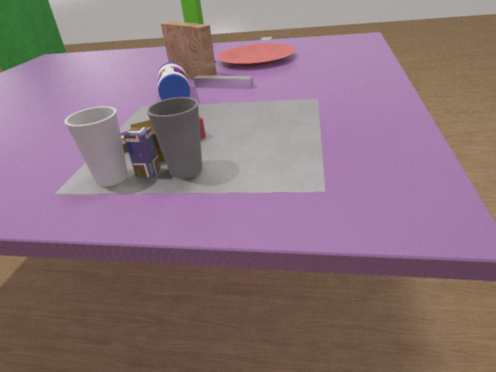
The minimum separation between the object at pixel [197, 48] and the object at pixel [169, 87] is 4 cm.
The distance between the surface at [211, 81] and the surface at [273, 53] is 31 cm.
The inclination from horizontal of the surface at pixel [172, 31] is 90 deg.
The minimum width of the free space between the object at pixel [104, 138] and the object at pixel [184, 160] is 4 cm.
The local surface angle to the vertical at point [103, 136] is 6 deg.
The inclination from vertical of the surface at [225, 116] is 90 deg.
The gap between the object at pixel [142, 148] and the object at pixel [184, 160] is 1 cm.
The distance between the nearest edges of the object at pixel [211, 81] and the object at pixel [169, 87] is 2 cm.
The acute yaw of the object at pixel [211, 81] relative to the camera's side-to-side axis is 21 deg.
